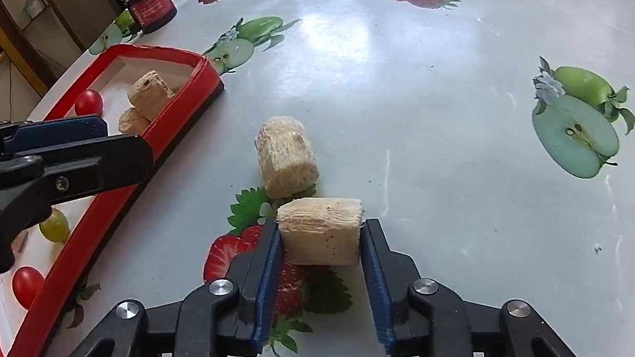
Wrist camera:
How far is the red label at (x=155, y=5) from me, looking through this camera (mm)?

337 millimetres.

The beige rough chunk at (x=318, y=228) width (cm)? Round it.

3 centimetres.

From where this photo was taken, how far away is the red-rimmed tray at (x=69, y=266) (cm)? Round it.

14 centimetres.

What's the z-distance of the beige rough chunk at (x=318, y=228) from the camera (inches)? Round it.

4 inches.

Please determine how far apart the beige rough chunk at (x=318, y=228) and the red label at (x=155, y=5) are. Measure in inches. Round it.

15 inches.

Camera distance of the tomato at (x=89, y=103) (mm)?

242 millimetres.

